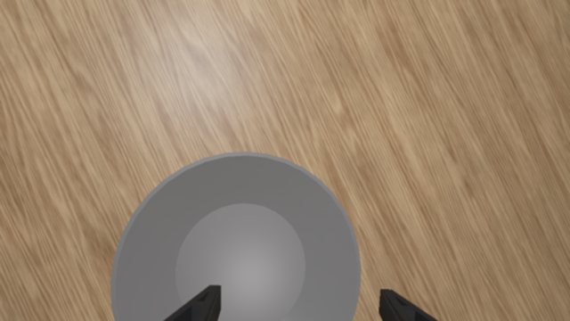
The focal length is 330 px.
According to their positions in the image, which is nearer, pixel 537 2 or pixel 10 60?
pixel 10 60

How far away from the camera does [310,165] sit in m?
0.273

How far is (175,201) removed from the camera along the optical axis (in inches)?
9.16

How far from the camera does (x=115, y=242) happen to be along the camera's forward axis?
0.236m

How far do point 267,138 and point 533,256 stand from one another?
271 millimetres

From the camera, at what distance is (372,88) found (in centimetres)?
29.4

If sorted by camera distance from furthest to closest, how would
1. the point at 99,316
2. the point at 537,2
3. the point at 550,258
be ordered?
the point at 537,2 > the point at 550,258 > the point at 99,316

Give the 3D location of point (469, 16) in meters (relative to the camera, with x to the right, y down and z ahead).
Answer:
(0.182, -0.142, 0.326)

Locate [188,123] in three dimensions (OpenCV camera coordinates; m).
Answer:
(-0.075, -0.029, 0.256)

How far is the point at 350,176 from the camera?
279 mm

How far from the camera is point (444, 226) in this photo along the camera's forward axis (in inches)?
11.54

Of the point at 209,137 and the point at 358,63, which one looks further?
the point at 358,63

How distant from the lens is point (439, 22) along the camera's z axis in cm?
31.7

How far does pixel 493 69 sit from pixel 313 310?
0.929ft

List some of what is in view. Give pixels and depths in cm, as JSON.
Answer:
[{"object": "plate", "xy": [239, 244], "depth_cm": 25.0}]

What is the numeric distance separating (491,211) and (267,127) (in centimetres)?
22.0

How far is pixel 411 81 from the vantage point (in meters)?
0.303

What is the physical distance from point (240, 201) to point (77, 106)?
137 millimetres
